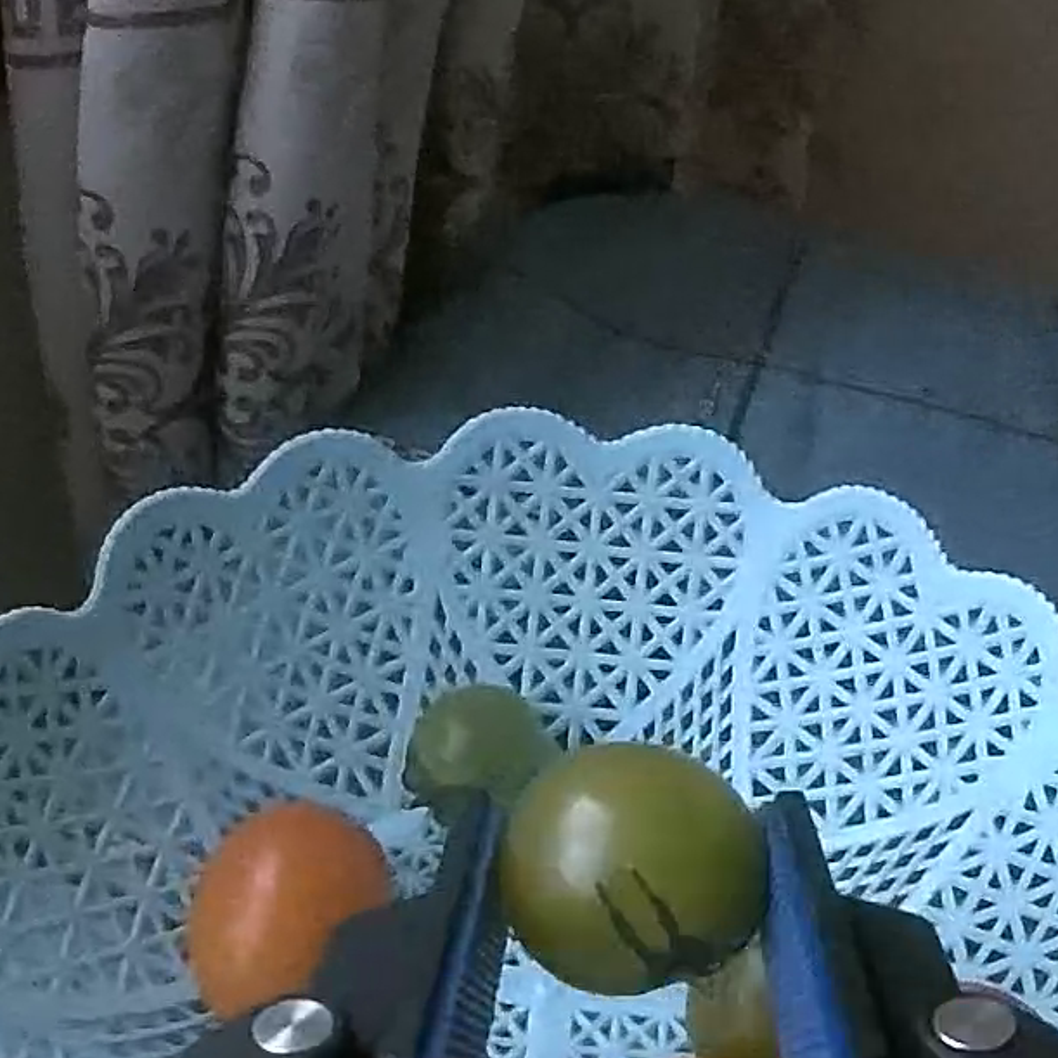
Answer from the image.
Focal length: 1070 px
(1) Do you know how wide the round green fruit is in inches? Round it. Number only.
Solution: 1
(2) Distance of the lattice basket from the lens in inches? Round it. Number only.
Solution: 9
